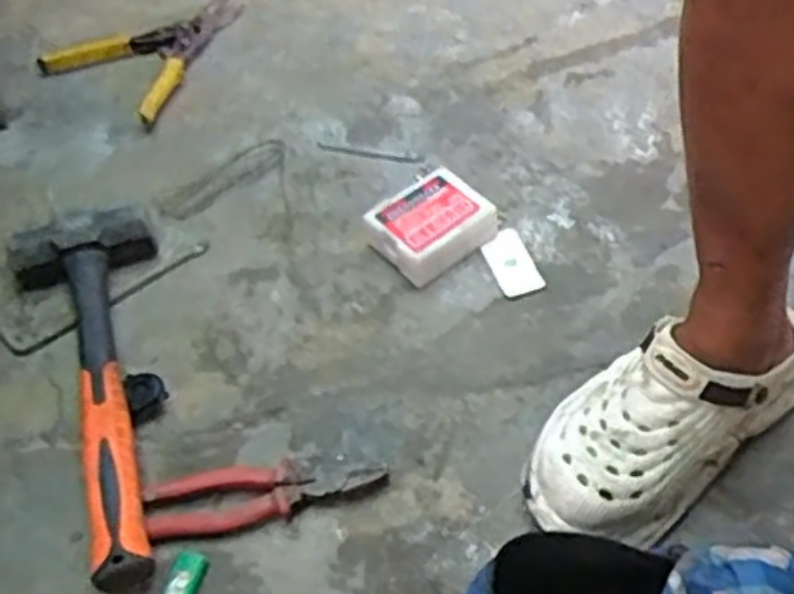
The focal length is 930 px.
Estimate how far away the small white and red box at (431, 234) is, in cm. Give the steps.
Edges: (384, 257), (477, 191)
Physical span ≈ 11.4 cm
Span in the image = √((477 − 384)² + (257 − 191)²) = 114 px
Distance = focal length × physical span ÷ span in the image = 930 × 11.4 ÷ 114 = 93.0 cm
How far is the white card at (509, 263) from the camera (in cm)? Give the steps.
Edges: (499, 231), (532, 294)
Physical span ≈ 7.1 cm
Span in the image = √((532 − 499)² + (294 − 231)²) = 71 px
Distance = focal length × physical span ÷ span in the image = 930 × 7.1 ÷ 71 = 93.0 cm
